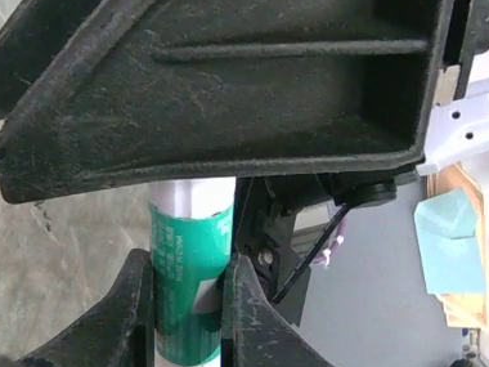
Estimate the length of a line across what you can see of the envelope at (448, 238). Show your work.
Physical span ≈ 14.7 cm
Edge pixels: (443, 195), (456, 292)
Span in pixels = √((456 - 443)² + (292 - 195)²) = 98 px
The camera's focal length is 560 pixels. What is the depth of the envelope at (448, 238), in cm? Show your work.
Depth = focal length · physical span / span in pixels = 560 · 14.7 / 98 = 84.0 cm
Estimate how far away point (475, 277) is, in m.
0.889
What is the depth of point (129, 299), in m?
0.104
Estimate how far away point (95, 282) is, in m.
0.371
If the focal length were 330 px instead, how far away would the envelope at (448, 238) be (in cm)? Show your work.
Depth = focal length · physical span / span in pixels = 330 · 14.7 / 98 = 49.5 cm
